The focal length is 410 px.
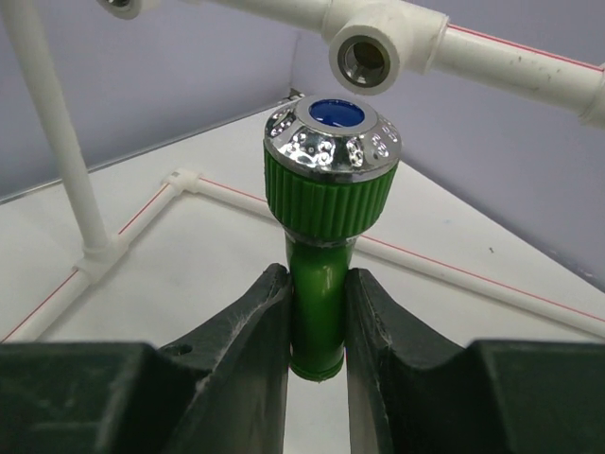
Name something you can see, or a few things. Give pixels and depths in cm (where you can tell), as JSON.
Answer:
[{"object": "open tee socket", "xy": [365, 58], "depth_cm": 20.8}, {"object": "green water faucet", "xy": [325, 189]}]

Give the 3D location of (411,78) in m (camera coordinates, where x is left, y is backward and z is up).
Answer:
(-0.198, -0.721, 0.266)

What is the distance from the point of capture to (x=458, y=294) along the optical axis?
0.582 metres

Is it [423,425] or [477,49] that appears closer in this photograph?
[423,425]

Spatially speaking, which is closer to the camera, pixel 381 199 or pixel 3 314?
pixel 381 199

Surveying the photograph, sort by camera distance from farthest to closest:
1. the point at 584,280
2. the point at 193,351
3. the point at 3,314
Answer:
the point at 584,280, the point at 3,314, the point at 193,351

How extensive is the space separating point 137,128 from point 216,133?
13.9cm

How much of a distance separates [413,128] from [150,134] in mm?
494

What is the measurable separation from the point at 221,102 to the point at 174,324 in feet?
1.670

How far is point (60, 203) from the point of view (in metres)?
0.609

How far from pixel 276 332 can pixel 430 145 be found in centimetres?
71.8

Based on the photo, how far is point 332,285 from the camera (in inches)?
4.89

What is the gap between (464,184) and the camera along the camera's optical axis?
73.9cm

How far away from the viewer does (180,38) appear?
698 millimetres

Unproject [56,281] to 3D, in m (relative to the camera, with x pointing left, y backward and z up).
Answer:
(0.303, -0.519, -0.067)

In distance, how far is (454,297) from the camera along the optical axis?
57.7 centimetres

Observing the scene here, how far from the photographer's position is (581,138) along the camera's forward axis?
56.2 cm

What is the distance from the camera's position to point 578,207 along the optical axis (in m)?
0.607
